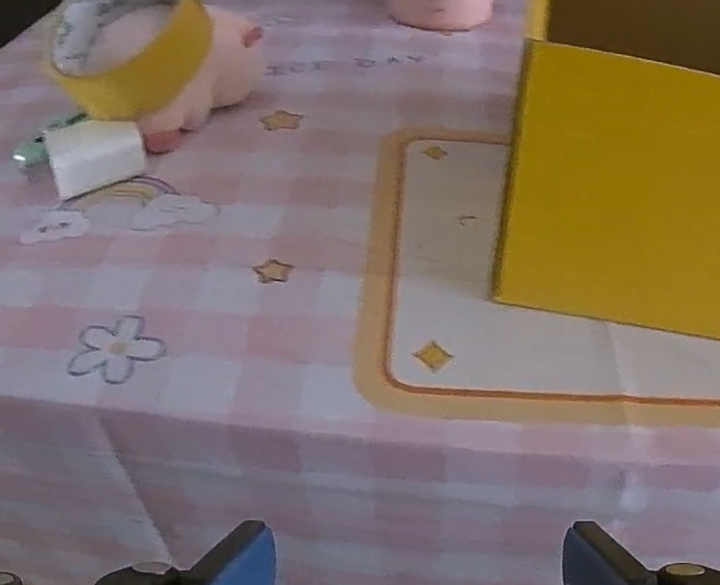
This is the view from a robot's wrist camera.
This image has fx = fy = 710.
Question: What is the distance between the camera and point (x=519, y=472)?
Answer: Around 0.244 metres.

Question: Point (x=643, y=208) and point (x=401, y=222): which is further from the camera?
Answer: Point (x=401, y=222).

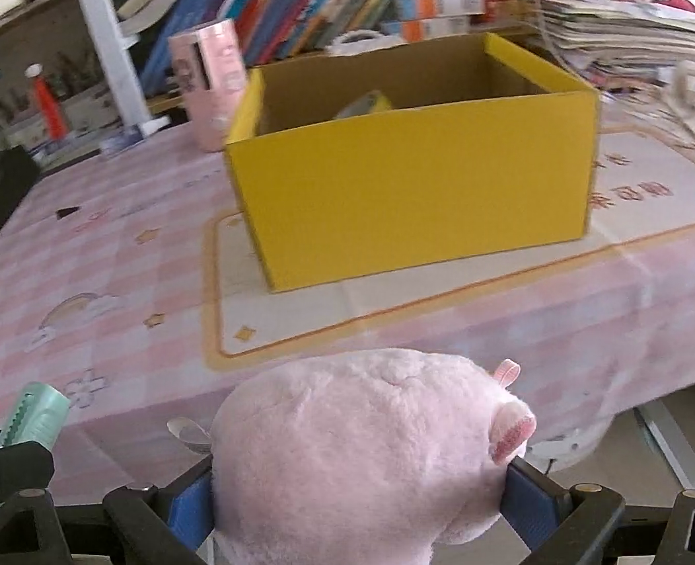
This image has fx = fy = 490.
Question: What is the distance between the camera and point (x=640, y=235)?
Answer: Around 0.336 metres.

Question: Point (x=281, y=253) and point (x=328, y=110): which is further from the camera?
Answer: Point (x=328, y=110).

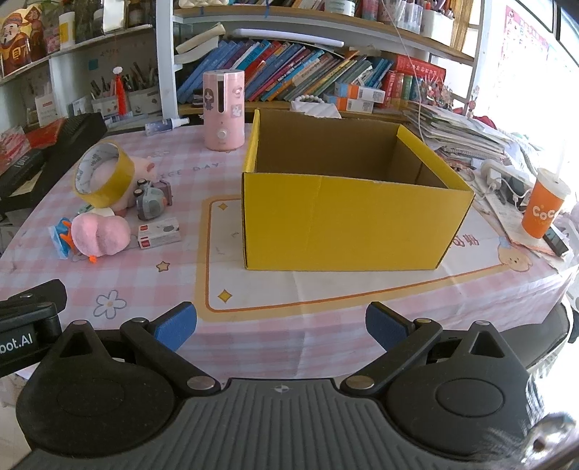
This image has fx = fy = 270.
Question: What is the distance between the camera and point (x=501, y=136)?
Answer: Around 0.503 metres.

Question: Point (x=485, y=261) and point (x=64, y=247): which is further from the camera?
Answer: Point (x=485, y=261).

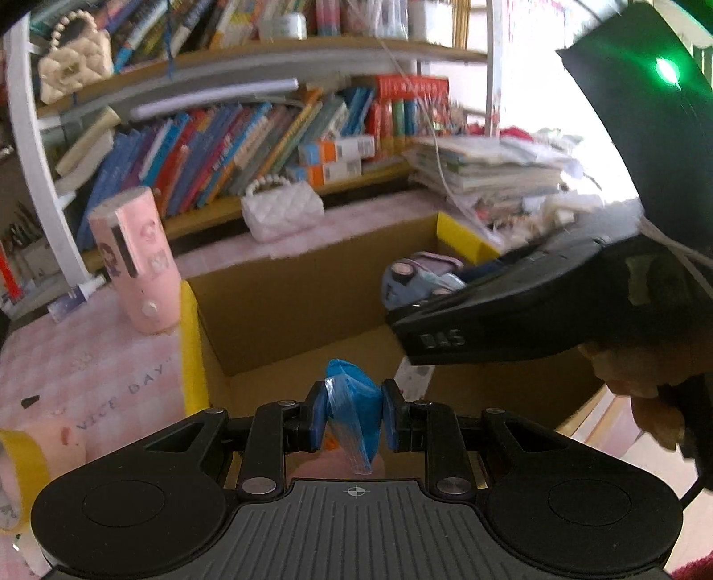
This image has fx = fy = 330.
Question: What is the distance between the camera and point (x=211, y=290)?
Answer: Around 0.240 metres.

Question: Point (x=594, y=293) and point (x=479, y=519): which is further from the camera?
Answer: Point (x=594, y=293).

